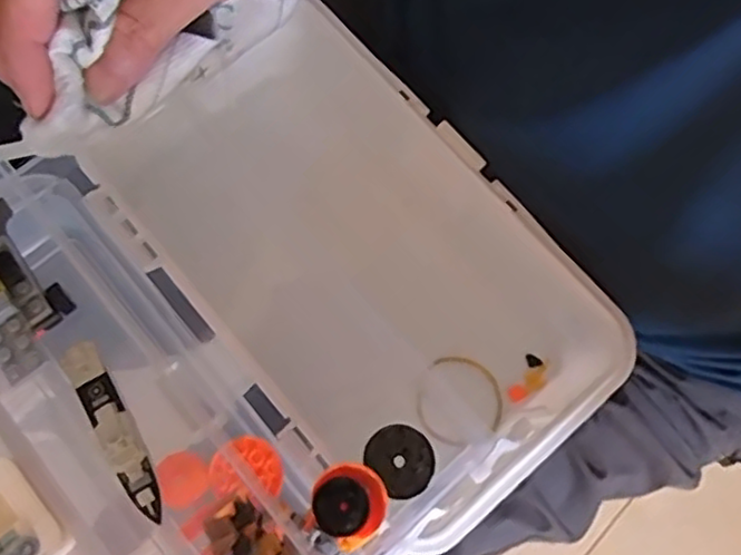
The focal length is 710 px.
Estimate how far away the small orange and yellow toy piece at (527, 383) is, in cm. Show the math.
Edges: (508, 398), (547, 367)
True span ≈ 2.9 cm
Apparent span = √((547 − 508)² + (398 − 367)²) = 50 px
Depth = focal length × true span / apparent span = 710 × 2.9 / 50 = 41.2 cm
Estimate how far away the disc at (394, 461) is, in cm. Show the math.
Edges: (377, 430), (423, 491)
True span ≈ 3.4 cm
Apparent span = √((423 − 377)² + (491 − 430)²) = 76 px
Depth = focal length × true span / apparent span = 710 × 3.4 / 76 = 31.8 cm
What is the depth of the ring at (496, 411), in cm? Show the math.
Edges: (457, 355), (457, 447)
True span ≈ 5.1 cm
Apparent span = 447 − 355 = 92 px
Depth = focal length × true span / apparent span = 710 × 5.1 / 92 = 39.4 cm
